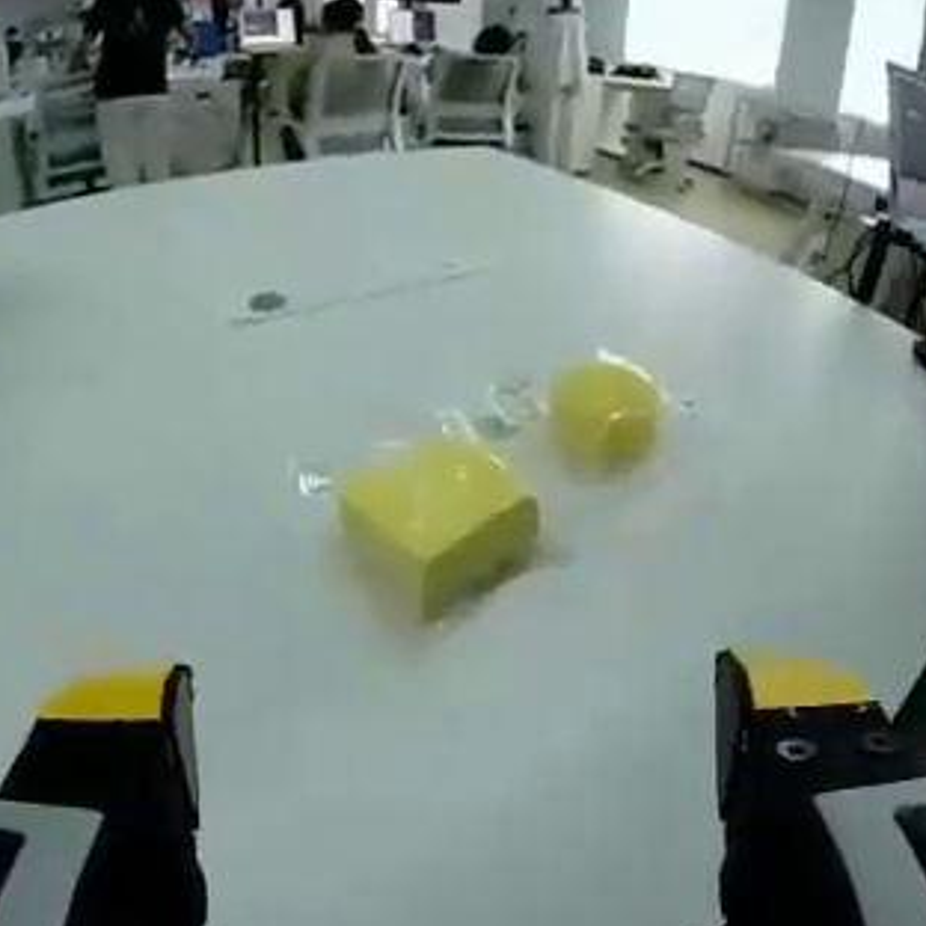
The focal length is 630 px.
**I'd like to know the width of the square yellow silicone block at column 437, row 517.**
The square yellow silicone block at column 437, row 517: about 9.8 cm.

**Determine whether the round yellow silicone block at column 609, row 405 is wider than 10 cm. (yes/no)**
no

**how far between the large white oval table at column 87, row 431 and the square yellow silicone block at column 437, row 517**
Around 28.0 cm.

